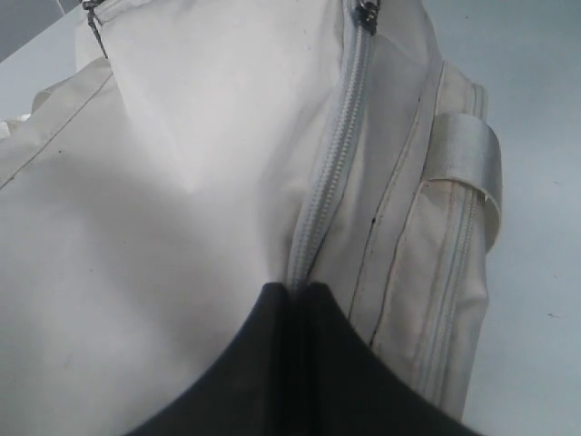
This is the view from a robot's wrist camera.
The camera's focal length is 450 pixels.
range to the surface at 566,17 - 50.5 centimeters
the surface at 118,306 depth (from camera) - 21.1 centimeters
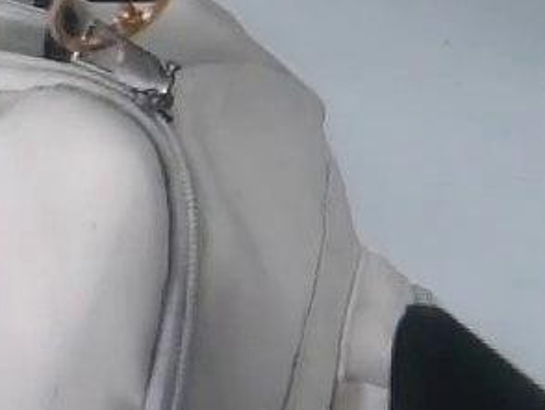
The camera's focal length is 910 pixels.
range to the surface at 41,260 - 21.3 centimeters
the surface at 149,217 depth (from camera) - 20.4 centimeters
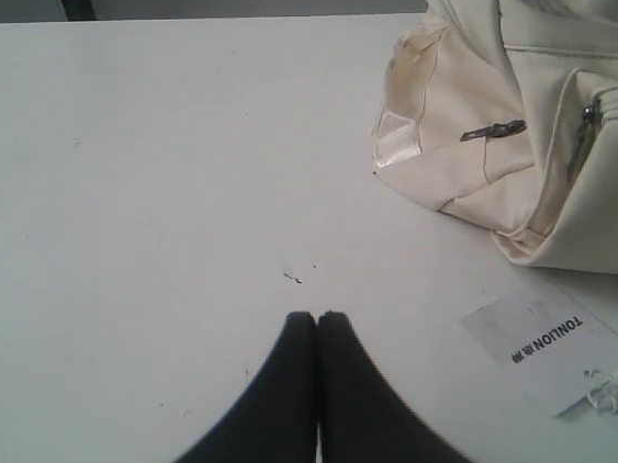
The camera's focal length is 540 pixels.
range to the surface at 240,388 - 27.3 centimeters
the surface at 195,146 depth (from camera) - 46.1 centimeters
